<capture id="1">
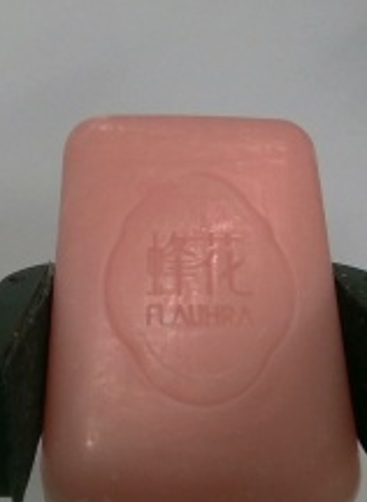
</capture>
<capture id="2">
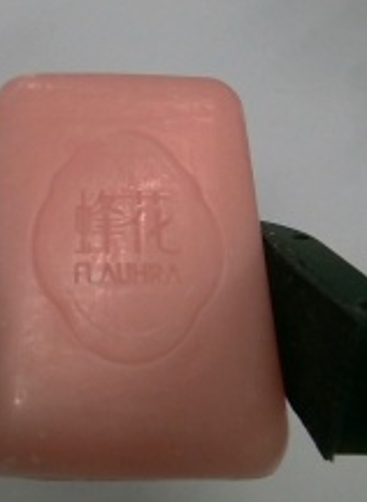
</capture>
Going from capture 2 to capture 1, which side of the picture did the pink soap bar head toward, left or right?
right
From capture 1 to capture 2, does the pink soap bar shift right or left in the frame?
left
